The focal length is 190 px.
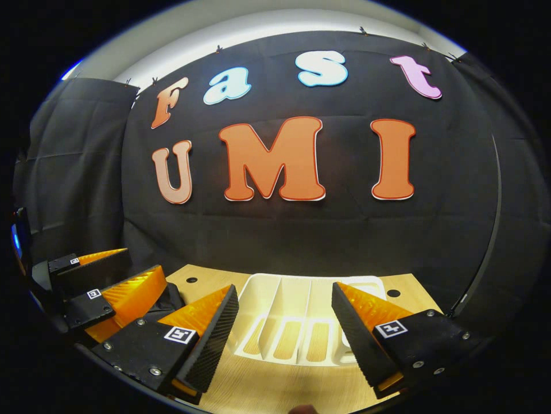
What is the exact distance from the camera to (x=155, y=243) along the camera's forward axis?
2.971 feet

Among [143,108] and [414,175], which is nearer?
[414,175]

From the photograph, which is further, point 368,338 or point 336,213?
point 336,213

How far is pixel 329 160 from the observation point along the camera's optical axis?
53.6 cm

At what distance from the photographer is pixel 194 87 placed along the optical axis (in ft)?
1.978

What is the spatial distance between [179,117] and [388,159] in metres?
0.851

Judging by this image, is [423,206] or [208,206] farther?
[208,206]

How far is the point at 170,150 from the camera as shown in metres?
0.698

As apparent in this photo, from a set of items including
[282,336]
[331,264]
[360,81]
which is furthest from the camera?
[331,264]

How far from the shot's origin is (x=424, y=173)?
461 millimetres

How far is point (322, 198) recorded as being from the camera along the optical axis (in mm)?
580

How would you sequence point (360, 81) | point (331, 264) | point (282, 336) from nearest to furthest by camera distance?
point (282, 336) < point (360, 81) < point (331, 264)

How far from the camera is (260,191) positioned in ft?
2.059

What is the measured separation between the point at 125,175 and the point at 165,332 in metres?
1.196

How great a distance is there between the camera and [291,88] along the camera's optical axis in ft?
1.658

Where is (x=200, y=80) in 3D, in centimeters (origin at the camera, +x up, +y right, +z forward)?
(65.1, -34.0, 59.2)

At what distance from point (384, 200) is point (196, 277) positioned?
869 mm

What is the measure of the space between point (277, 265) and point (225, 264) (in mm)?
259

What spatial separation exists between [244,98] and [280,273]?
800 millimetres

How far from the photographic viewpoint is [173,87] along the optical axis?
624 mm

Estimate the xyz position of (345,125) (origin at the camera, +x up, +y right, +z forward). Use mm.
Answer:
(287, 216, 490)

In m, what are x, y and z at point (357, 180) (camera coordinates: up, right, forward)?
(0.094, 0.256, 0.533)

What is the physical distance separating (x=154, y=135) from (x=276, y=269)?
92.6 centimetres
